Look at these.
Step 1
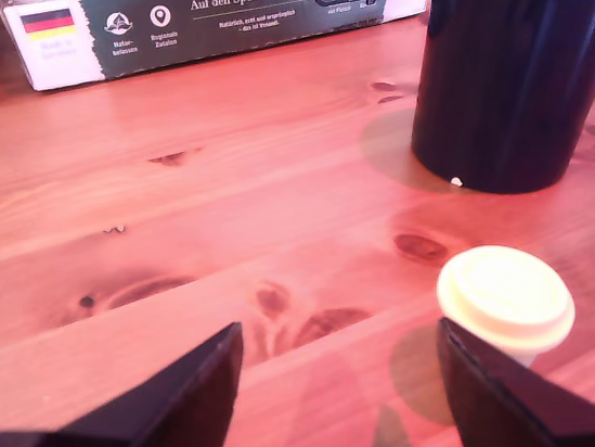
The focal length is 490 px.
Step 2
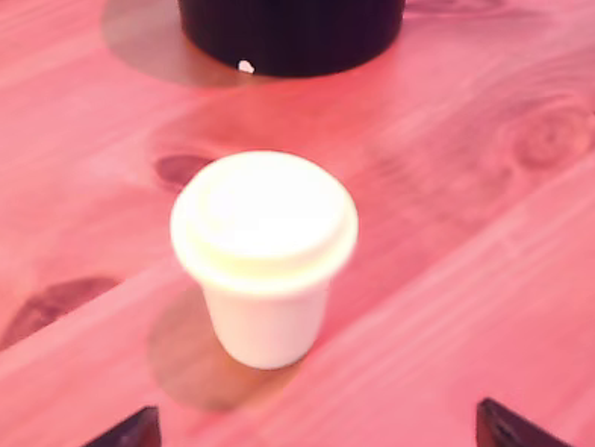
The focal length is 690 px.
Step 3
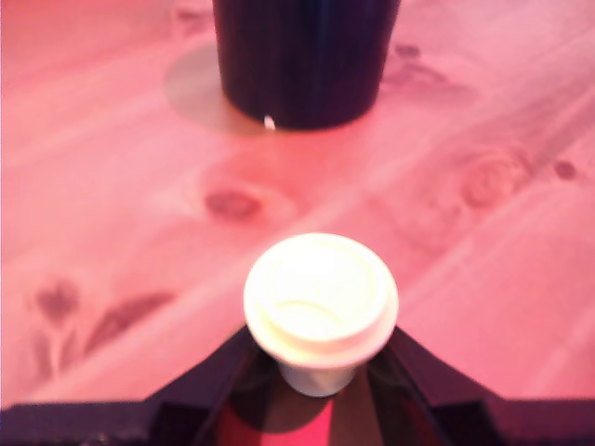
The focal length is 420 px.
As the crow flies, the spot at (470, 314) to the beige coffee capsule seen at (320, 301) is 7.5 cm.
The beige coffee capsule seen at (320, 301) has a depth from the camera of 9.6 cm.
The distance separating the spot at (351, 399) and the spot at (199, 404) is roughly 6.2 cm.
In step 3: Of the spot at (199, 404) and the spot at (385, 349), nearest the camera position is the spot at (199, 404).
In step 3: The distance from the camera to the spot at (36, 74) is 20.7 cm.
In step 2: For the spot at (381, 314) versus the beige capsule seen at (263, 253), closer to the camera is the beige capsule seen at (263, 253).
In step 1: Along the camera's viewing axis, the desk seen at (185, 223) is 22.3 cm out.
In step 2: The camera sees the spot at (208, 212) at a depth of 13.3 cm.
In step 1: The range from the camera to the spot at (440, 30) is 21.4 cm.
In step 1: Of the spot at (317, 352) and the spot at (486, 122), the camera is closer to the spot at (317, 352).
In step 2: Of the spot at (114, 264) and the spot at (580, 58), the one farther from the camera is the spot at (580, 58).
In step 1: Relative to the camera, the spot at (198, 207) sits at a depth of 23.3 cm.
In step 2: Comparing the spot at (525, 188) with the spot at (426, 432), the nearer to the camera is the spot at (426, 432).
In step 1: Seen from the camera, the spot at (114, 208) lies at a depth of 23.2 cm.
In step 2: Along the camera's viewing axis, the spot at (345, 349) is 16.2 cm out.
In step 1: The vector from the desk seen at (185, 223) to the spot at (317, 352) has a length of 8.8 cm.
